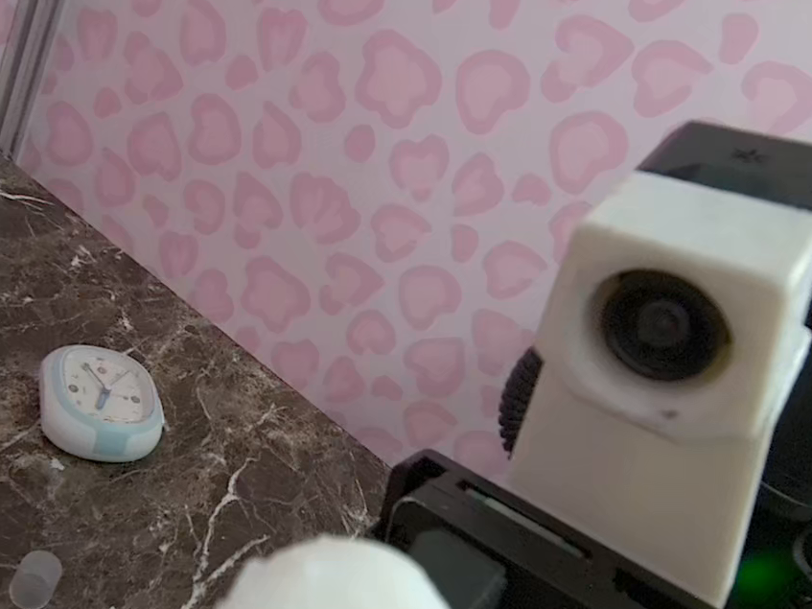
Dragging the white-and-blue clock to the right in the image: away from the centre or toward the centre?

toward the centre

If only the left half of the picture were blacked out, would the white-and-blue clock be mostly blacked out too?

yes

